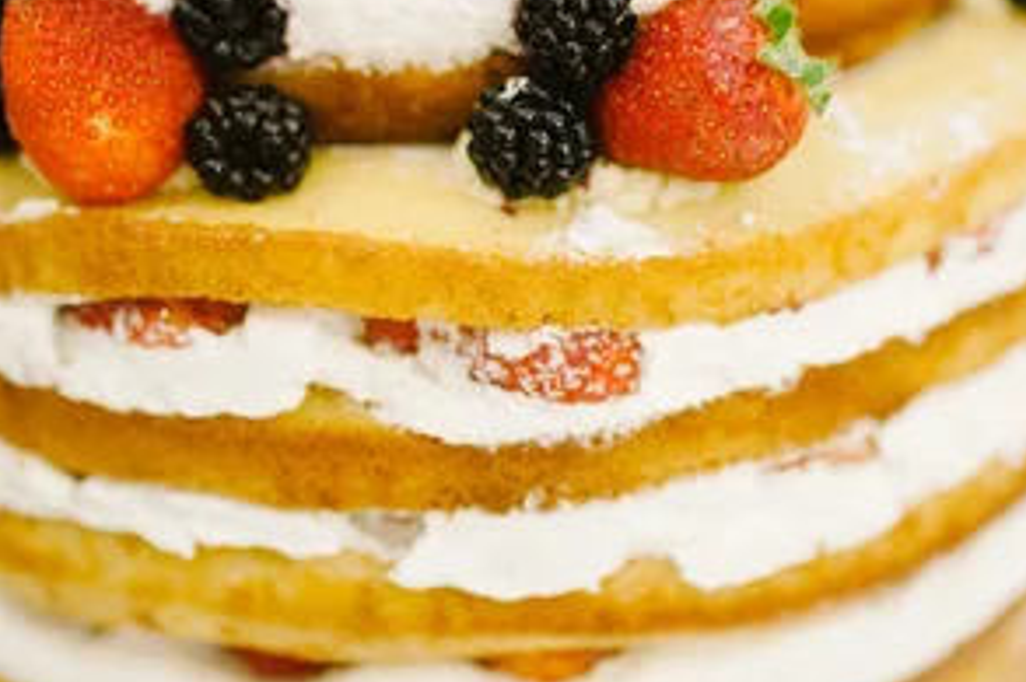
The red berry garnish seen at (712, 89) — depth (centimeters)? 54.2 cm.
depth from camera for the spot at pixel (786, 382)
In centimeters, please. 57.7 cm.
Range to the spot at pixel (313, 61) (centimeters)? 56.8 cm.
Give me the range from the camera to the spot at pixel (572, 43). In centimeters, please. 54.6 cm.
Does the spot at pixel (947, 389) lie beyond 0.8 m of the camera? No.
